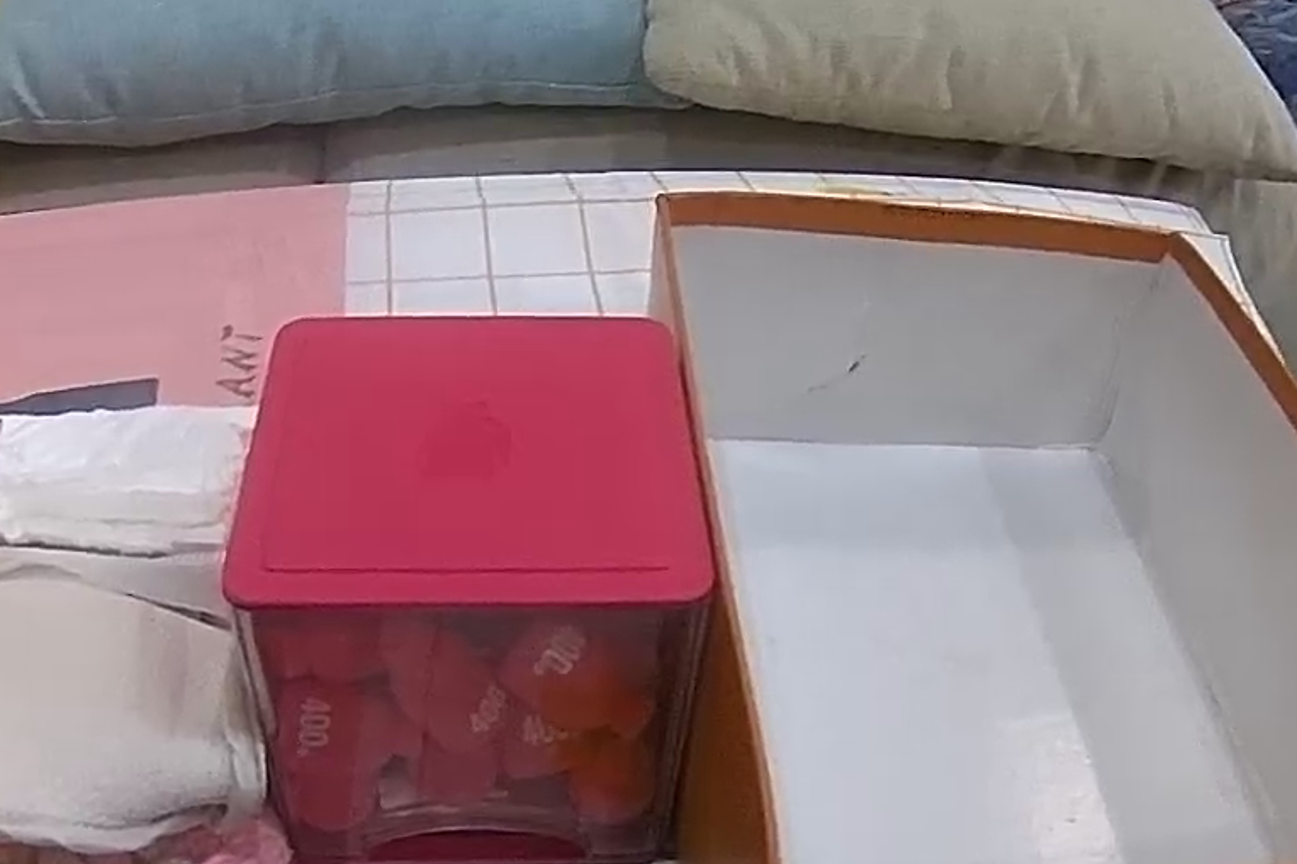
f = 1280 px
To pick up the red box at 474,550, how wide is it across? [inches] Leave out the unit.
4.6
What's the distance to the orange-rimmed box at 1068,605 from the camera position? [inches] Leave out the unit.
18.7
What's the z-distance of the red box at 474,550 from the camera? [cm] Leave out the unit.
31.0
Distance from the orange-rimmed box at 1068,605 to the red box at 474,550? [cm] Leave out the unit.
26.7
